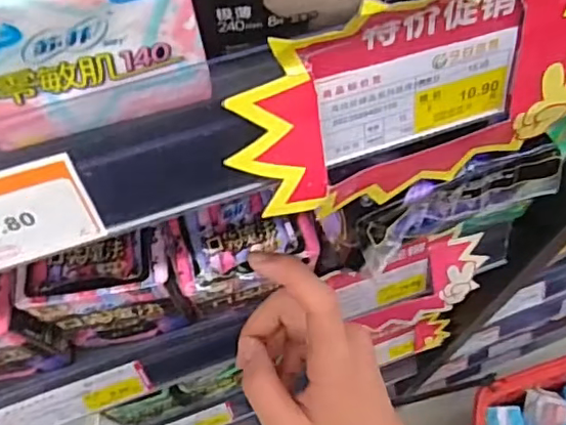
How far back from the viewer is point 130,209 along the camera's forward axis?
0.212 m

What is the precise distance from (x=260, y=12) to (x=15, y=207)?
101 millimetres

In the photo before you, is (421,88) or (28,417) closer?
(421,88)

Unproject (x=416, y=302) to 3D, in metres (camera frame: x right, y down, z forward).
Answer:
(0.105, 0.069, 0.463)

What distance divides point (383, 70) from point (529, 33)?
56mm

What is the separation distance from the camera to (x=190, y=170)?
0.683ft

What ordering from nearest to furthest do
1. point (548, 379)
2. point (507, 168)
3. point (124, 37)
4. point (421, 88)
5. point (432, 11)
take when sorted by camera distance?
point (124, 37) → point (432, 11) → point (421, 88) → point (507, 168) → point (548, 379)

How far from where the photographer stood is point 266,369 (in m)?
0.361

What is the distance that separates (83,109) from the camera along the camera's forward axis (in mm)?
185

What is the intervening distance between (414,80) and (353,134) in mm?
30

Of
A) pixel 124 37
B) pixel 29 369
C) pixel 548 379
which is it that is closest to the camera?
pixel 124 37

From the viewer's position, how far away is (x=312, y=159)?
0.209 m

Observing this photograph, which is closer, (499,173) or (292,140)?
(292,140)

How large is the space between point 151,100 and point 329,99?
59mm

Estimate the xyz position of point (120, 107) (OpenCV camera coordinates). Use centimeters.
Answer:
(-5.1, -3.4, 18.9)

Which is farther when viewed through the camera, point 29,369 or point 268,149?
point 29,369

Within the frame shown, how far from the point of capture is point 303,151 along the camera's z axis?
8.11 inches

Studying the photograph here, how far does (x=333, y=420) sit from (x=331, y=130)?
19.5 cm

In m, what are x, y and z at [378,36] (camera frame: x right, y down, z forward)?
(0.032, -0.059, 0.192)

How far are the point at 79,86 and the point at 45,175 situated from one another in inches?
1.28

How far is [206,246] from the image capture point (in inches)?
13.25

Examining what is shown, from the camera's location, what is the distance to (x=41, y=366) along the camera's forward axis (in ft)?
1.358

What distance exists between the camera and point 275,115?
196 millimetres
